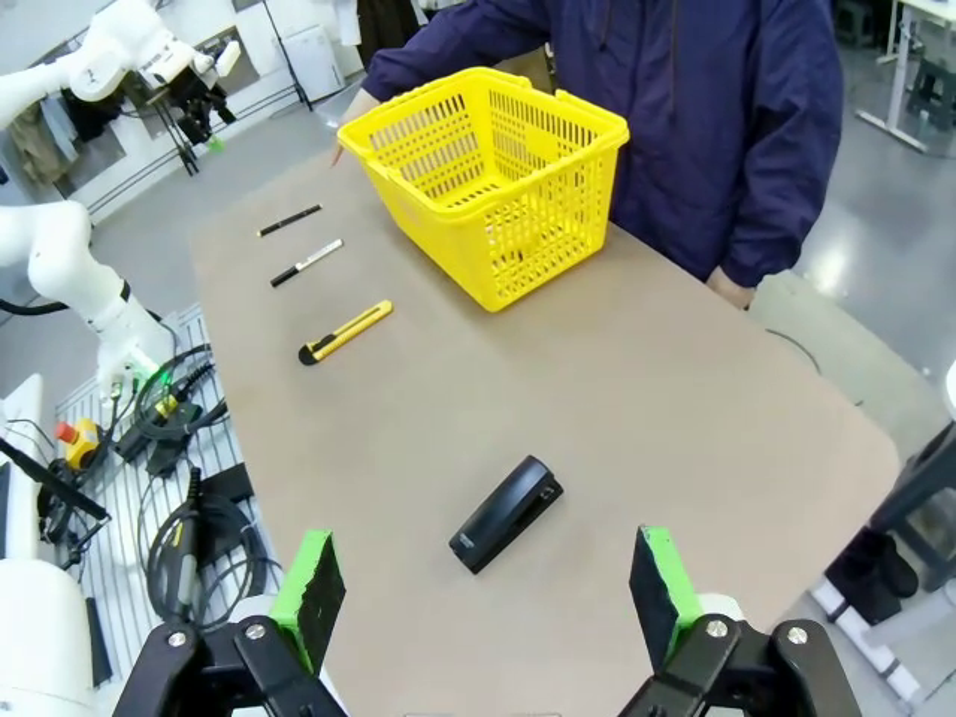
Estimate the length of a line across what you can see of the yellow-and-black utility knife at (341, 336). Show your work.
Physical size ≈ 14.4 cm
Endpoints: (301, 359), (393, 307)
Apparent size = √((393 - 301)² + (359 - 307)²) = 106 px
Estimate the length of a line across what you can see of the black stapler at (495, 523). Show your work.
Physical size ≈ 11.3 cm
Endpoints: (460, 560), (548, 471)
Apparent size = √((548 - 460)² + (560 - 471)²) = 125 px
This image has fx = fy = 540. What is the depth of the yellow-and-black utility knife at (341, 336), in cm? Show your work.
Distance from the camera = focal length × physical size / apparent size = 540 × 14.4 / 106 = 73.4 cm
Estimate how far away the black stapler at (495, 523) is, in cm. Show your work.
Distance from the camera = focal length × physical size / apparent size = 540 × 11.3 / 125 = 48.8 cm
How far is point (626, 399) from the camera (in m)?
0.565
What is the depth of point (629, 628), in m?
0.421
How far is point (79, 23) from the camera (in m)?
2.419
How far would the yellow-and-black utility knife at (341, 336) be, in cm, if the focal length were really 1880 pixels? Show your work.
Distance from the camera = focal length × physical size / apparent size = 1880 × 14.4 / 106 = 255.4 cm
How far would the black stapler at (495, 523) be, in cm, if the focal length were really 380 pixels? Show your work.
Distance from the camera = focal length × physical size / apparent size = 380 × 11.3 / 125 = 34.4 cm
